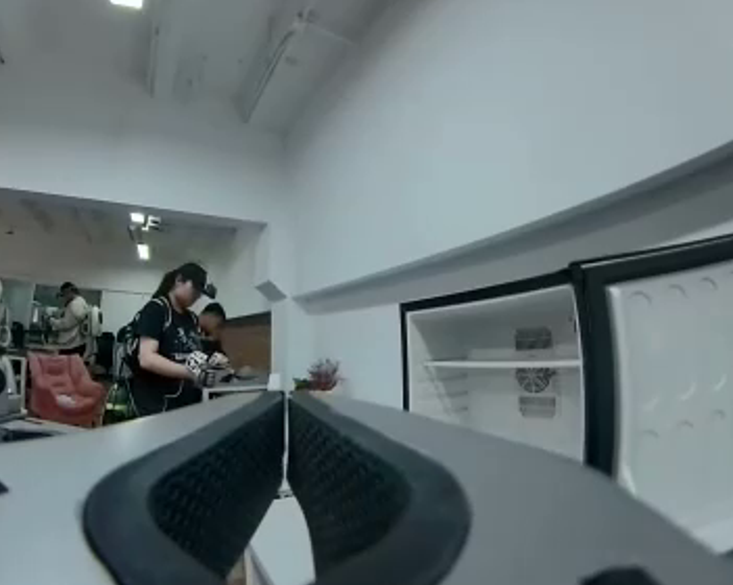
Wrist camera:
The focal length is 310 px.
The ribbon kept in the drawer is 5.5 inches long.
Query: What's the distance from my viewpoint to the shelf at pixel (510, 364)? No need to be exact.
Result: 58 centimeters
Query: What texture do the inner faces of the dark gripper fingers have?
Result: They are covered in a black, bumpy grid-like texture.
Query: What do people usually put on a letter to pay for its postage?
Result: A stamp
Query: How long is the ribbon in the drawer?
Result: 5.5 inches
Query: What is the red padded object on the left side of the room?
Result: An armchair
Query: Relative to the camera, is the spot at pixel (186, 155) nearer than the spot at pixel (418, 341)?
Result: no
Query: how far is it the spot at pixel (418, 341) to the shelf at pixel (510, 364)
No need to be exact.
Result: 23 centimeters
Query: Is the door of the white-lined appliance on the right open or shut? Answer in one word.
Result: Open
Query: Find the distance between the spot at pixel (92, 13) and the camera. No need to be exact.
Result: 119 centimeters
